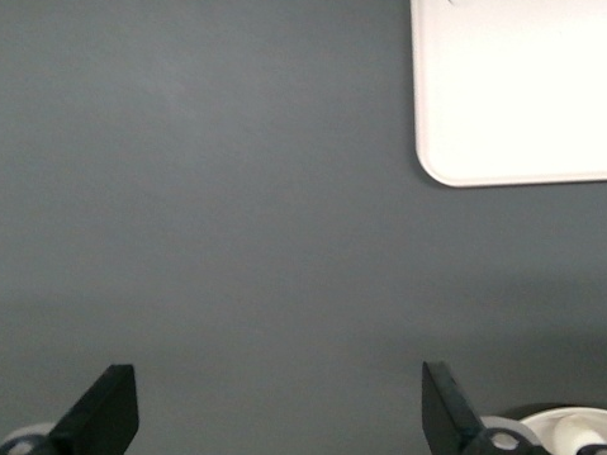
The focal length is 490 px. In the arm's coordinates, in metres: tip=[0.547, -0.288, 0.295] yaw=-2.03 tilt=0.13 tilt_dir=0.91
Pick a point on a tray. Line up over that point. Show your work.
Tray: pixel (575, 38)
Spot straight below the gripper: (341, 255)
Gap right in the picture ≈ 0.203 m
Gap up in the picture ≈ 0.186 m
Picture right, in the arm's axes = (cos(yaw), sin(yaw)) = (cos(-2.03), sin(-2.03)) = (-0.443, -0.896)
Picture up, in the arm's axes = (-sin(yaw), cos(yaw)) = (0.896, -0.443)
Move = gap right × picture right + gap up × picture up = 0.203 × (-0.443, -0.896) + 0.186 × (0.896, -0.443) = (0.077, -0.264) m
Goal = tip + move = (0.547, -0.288) + (0.077, -0.264) = (0.624, -0.552) m
Distance to move = √(0.077² + (-0.264)²) = 0.275 m
Lined up before moving (within 0.02 m)? 0.275 ≥ 0.02, so no
